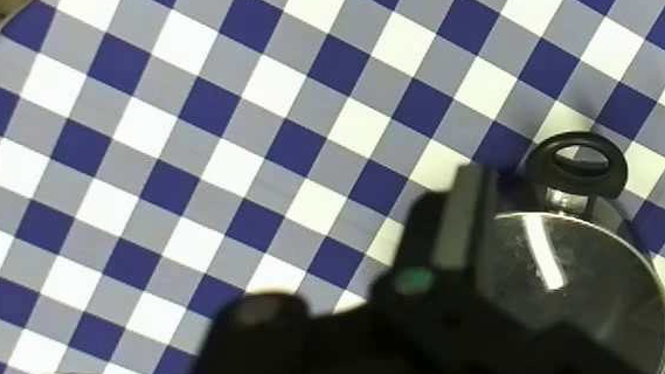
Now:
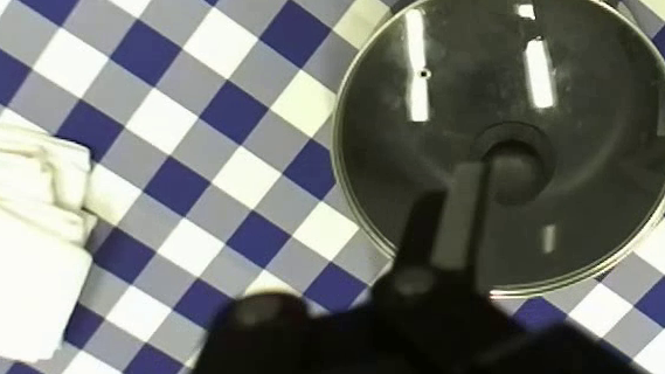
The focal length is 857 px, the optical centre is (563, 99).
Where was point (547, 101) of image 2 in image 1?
[558, 284]
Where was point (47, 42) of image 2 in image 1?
[134, 305]
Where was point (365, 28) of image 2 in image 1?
[390, 247]
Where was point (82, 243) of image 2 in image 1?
out of view
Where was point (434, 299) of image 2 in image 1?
on the gripper
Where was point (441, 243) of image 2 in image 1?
on the gripper
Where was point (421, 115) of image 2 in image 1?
hidden
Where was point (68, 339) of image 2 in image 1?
out of view
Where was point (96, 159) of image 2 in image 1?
out of view
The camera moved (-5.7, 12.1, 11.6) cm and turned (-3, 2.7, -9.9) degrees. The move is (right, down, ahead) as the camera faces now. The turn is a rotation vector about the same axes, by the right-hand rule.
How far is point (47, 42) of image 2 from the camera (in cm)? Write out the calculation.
Match in image 1: (134, 305)
Lens distortion: small
With the camera's turn undone = (134, 305) rotated by (3, -2.7, 9.9) degrees = (61, 182)
Shift in y = 182 − 42 = 140 px
Pixels from centre = 182 − 99 = 83 px
Depth = (focal length × move down − pixels from centre × move ahead) / shift = (857 × 12.1 − 83 × 11.6) / 140 = (10369.7 − 962.8) / 140 = 9406.9 / 140 = 67.2 cm
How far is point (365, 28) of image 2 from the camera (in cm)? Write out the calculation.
Match in image 1: (390, 247)
Lens distortion: small
With the camera's turn undone = (390, 247) rotated by (3, -2.7, 9.9) degrees = (330, 167)
Shift in y = 167 − 28 = 139 px
Pixels from centre = 167 − 99 = 68 px
Depth = (focal length × move down − pixels from centre × move ahead) / shift = (857 × 12.1 − 68 × 11.6) / 139 = (10369.7 − 788.8) / 139 = 9580.9 / 139 = 68.9 cm
